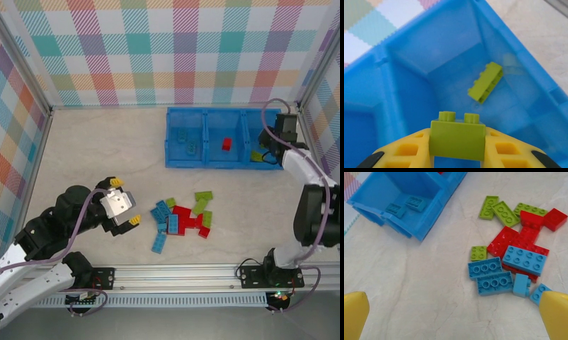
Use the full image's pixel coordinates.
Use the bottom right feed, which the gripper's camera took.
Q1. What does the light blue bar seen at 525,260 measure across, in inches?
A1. Roughly 1.4 inches.

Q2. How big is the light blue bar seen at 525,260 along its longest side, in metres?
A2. It's 0.064 metres long.

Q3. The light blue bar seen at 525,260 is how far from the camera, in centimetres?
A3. 27.9 centimetres.

